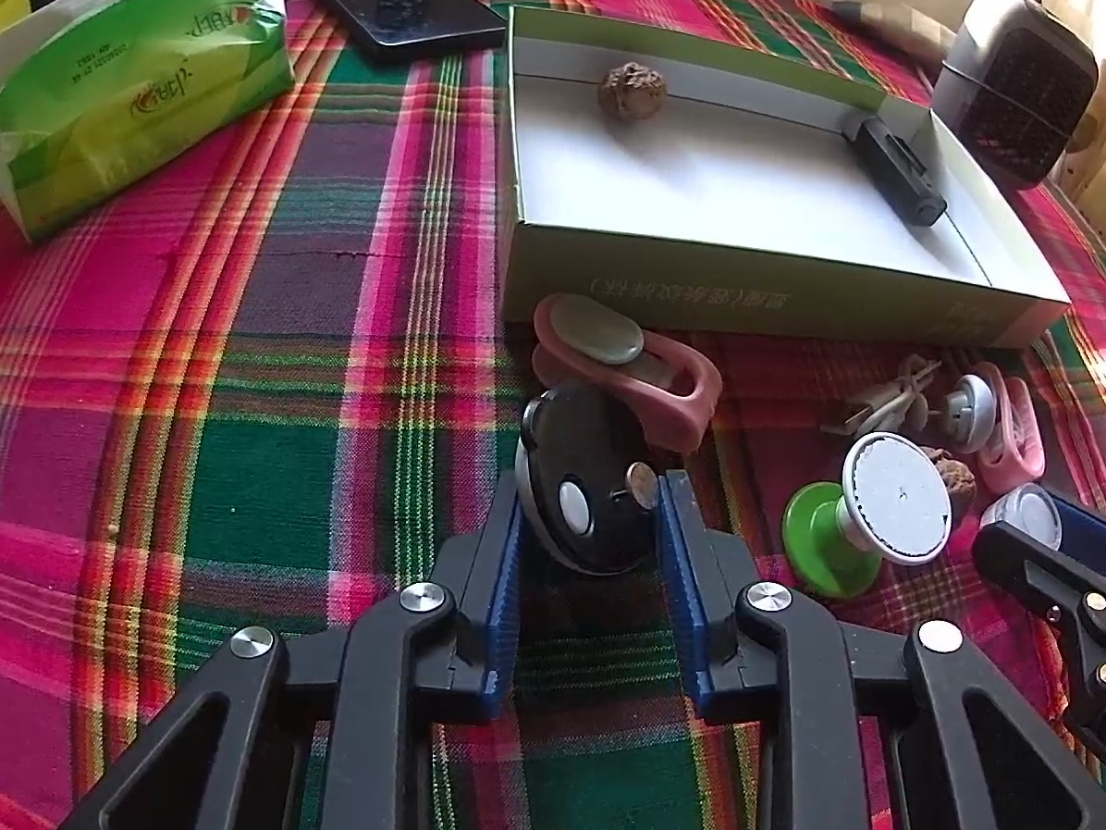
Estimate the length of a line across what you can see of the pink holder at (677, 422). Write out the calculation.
Real span ≈ 4.3 cm
Edge pixels: (538, 345), (713, 411)
Apparent span = √((713 - 538)² + (411 - 345)²) = 187 px
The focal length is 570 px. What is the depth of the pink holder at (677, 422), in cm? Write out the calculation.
Distance from the camera = focal length · real span / apparent span = 570 · 4.3 / 187 = 13.1 cm
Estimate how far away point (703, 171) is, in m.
0.221
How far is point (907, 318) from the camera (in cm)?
17.8
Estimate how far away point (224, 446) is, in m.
0.116
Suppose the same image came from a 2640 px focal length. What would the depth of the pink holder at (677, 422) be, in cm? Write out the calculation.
Distance from the camera = focal length · real span / apparent span = 2640 · 4.3 / 187 = 60.7 cm
